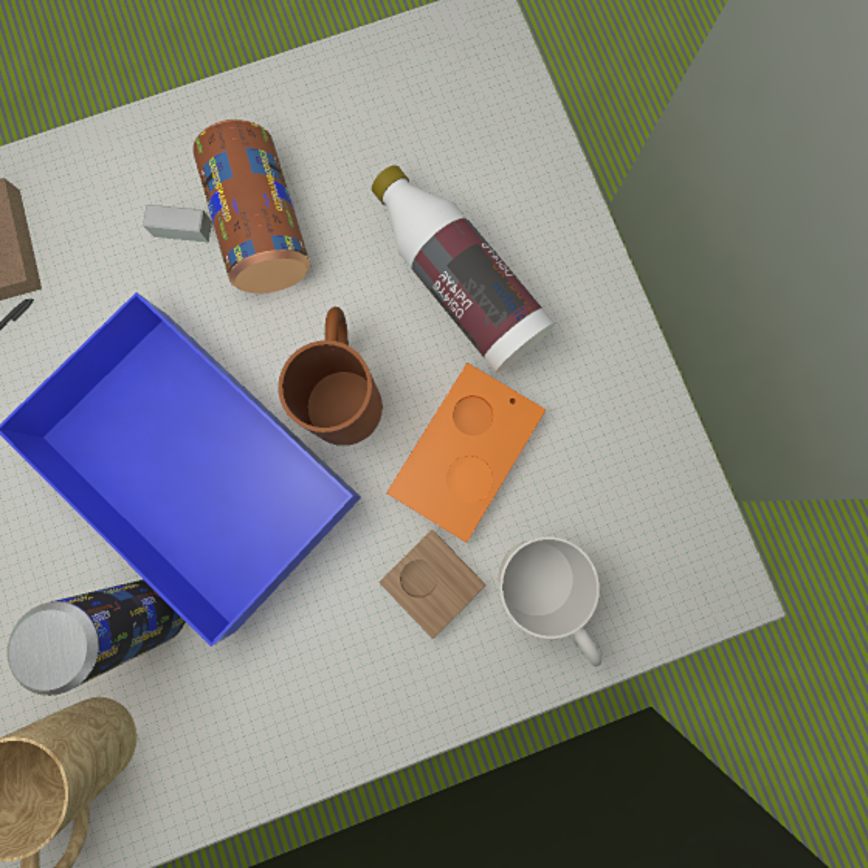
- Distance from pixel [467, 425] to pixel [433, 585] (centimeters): 13
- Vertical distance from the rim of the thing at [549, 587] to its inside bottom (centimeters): 5
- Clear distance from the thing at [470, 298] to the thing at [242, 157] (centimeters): 7
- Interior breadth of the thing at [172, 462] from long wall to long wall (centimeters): 14
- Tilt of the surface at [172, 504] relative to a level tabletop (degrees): 0
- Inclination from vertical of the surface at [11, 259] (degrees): 90
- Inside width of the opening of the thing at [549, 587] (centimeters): 7
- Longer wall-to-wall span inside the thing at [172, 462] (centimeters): 23
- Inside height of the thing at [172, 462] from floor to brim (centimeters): 5
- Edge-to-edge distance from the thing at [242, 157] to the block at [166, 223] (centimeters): 1
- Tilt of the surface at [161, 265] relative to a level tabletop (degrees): 0
